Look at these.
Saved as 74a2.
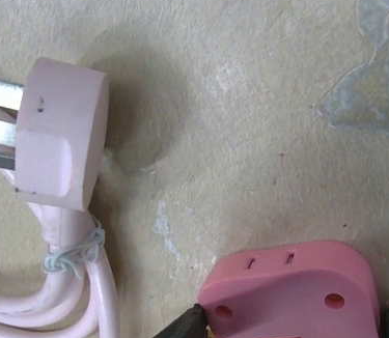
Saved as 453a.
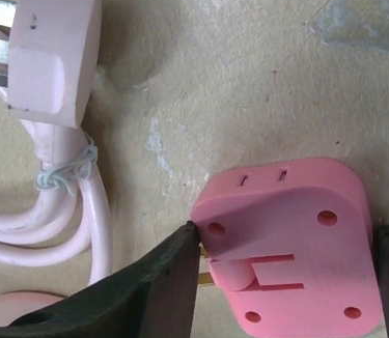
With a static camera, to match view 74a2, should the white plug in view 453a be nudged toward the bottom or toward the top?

toward the bottom

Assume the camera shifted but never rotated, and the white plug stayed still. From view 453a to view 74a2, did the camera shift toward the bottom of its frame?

no

